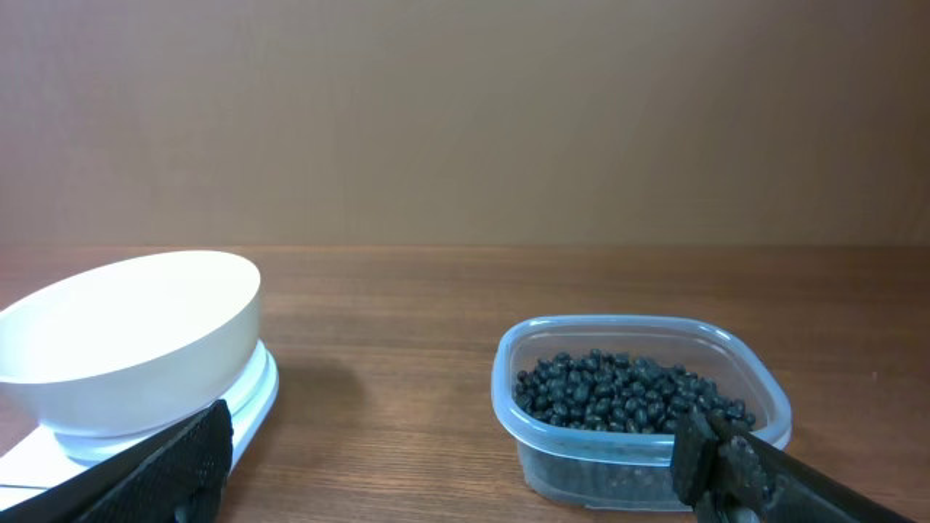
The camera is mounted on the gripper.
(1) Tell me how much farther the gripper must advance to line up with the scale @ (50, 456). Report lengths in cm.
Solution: 14.9 cm
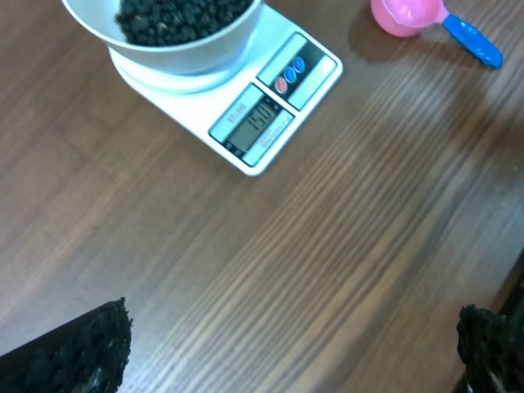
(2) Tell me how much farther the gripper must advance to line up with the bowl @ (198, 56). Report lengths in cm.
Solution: 22.3 cm
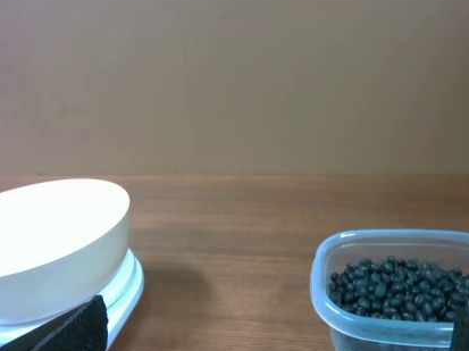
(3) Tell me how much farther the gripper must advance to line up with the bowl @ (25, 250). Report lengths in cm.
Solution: 23.8 cm
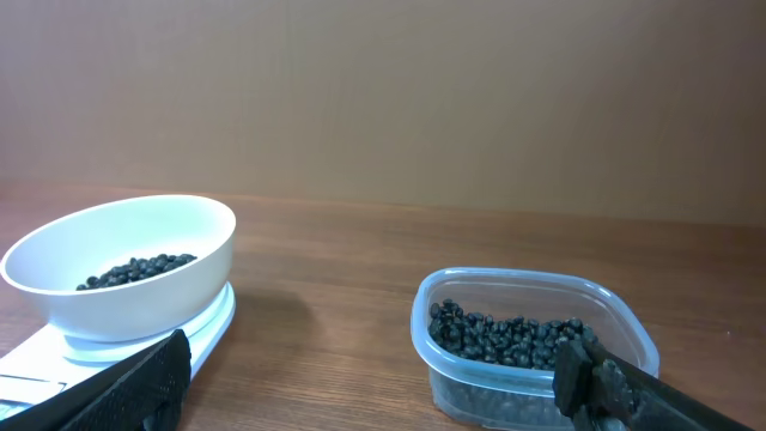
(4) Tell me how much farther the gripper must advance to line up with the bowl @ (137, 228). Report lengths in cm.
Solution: 27.6 cm
